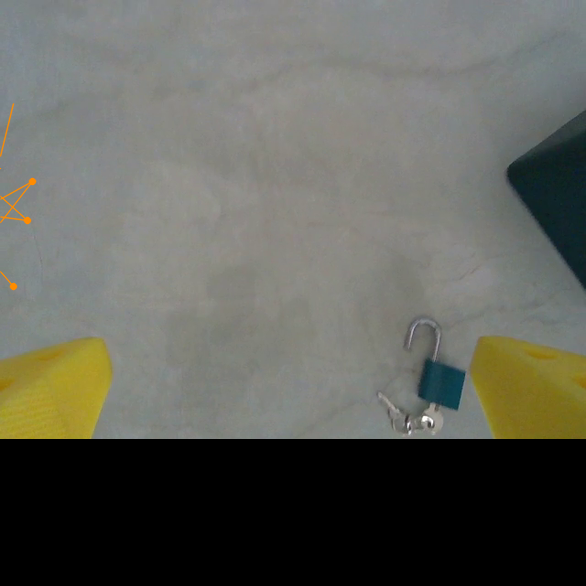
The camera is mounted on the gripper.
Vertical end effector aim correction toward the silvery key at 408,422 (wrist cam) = down
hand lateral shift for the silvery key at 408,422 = right 7.5 cm
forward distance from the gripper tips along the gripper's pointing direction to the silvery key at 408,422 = 7.7 cm
